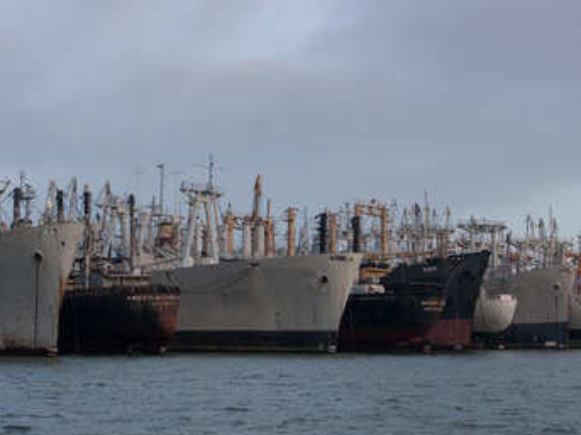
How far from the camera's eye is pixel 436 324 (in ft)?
227

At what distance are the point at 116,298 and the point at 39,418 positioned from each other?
30657 mm

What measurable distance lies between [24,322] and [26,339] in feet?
2.62

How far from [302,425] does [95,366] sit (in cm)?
2159

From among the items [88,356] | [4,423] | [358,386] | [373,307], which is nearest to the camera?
[4,423]

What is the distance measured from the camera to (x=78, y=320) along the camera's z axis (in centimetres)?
5448

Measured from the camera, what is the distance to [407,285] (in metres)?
66.1

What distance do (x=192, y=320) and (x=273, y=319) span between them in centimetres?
502

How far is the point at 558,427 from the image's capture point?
23536mm

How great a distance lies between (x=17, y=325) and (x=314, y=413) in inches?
836

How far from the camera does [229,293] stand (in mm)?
61364

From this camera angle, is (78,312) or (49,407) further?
(78,312)

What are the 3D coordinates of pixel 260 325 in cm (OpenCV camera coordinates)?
(-178, 629, 6145)

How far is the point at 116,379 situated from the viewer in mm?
35925

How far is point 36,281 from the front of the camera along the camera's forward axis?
1679 inches

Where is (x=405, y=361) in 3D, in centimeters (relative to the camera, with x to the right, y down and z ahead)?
(602, 756, 5603)

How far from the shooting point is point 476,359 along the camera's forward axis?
62400 mm

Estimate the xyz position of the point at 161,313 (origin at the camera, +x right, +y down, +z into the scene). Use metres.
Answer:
(-6.64, 4.98, 54.36)

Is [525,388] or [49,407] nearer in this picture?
[49,407]

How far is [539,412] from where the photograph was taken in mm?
27317

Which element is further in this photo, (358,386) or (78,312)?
(78,312)

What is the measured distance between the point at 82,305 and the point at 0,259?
1233cm

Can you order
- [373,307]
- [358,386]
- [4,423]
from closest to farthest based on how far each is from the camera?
[4,423]
[358,386]
[373,307]
